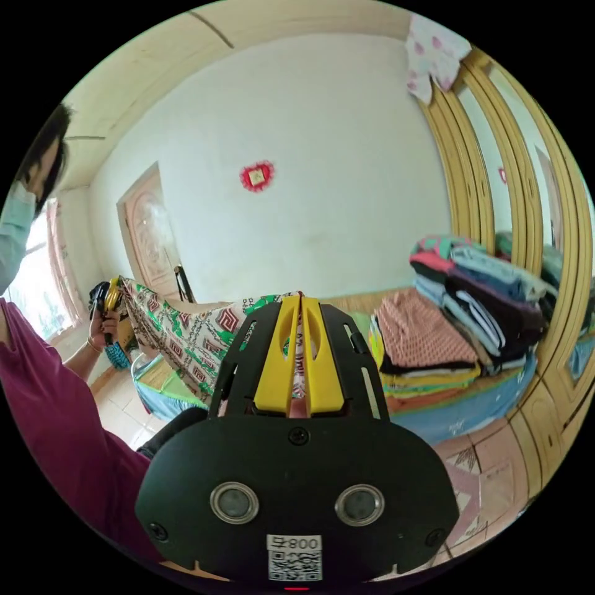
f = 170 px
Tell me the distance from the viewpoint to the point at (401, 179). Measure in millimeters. 1249mm.
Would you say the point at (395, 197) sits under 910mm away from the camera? Nope.
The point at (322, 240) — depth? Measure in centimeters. 168.2cm.
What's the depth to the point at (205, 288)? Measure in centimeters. 224.3cm.
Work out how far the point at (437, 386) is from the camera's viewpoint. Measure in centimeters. 56.2cm.
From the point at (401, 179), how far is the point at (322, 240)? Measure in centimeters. 103.7cm.
